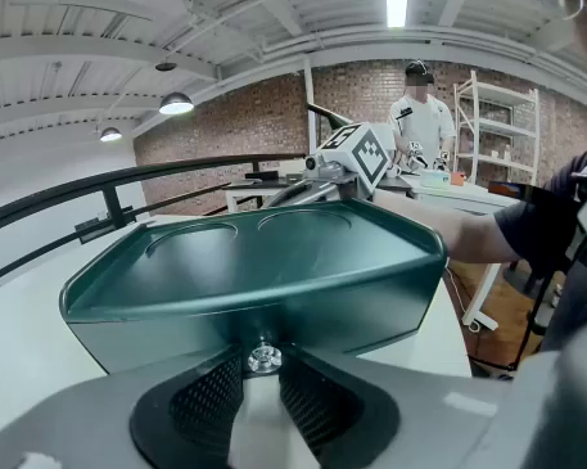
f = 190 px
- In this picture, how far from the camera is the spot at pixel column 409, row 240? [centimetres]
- 13 centimetres
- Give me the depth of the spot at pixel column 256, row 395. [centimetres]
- 9 centimetres
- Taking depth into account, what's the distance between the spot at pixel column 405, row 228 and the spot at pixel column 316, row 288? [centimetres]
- 10 centimetres
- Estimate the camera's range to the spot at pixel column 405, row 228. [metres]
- 0.14 metres
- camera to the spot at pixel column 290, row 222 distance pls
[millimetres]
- 176 millimetres
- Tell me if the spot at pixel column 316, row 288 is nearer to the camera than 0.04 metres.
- no
